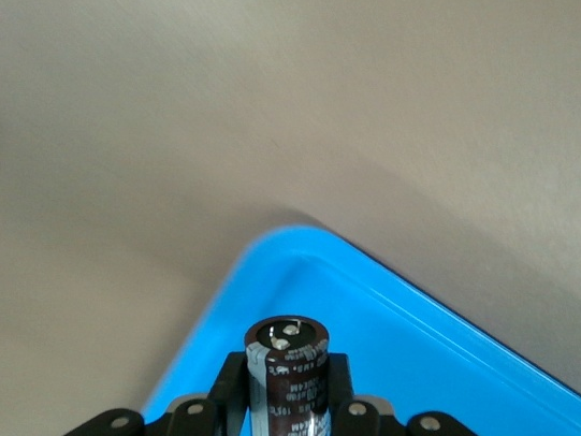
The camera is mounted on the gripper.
Input: Taking 31 centimetres as the threshold, is the dark brown capacitor located at x=288, y=393 beyond it from the camera?
(A) No
(B) Yes
Output: (A)
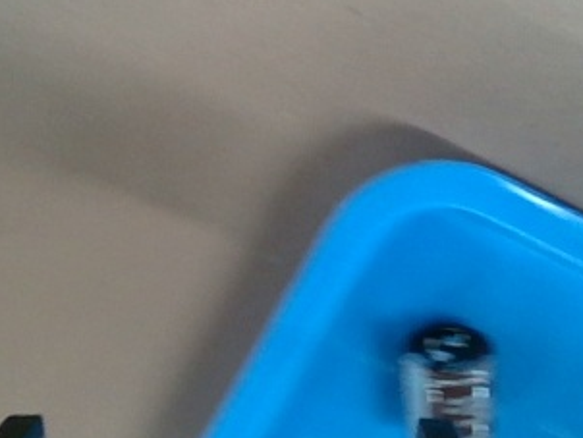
Input: Taking 10 centimetres as the threshold, is the capacitor located at x=450, y=381 beyond it from the camera?
(A) Yes
(B) No
Output: (A)
